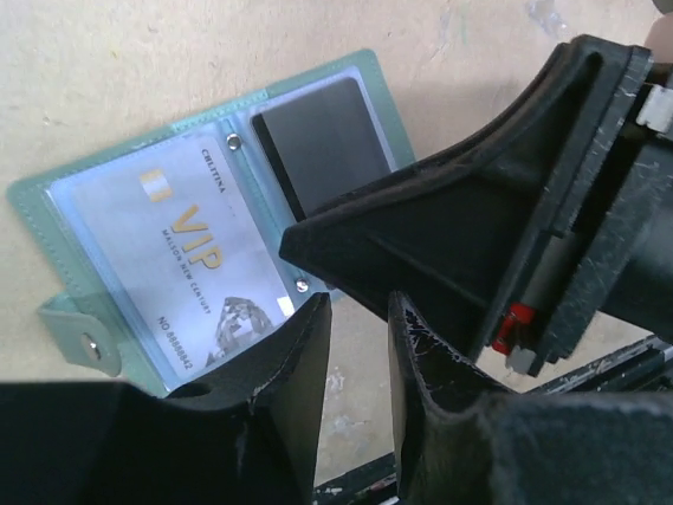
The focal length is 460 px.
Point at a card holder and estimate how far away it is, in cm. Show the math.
Location: (169, 295)
Endpoints: (41, 307), (369, 181)
Apparent size = sqrt((369 - 41)^2 + (307 - 181)^2) = 351 px
Actual size ≈ 14.0 cm
Distance from the camera = focal length * actual size / apparent size = 460 * 14.0 / 351 = 18.3 cm
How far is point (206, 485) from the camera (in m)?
0.049
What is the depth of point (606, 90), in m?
0.111
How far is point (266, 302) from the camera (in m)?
0.210
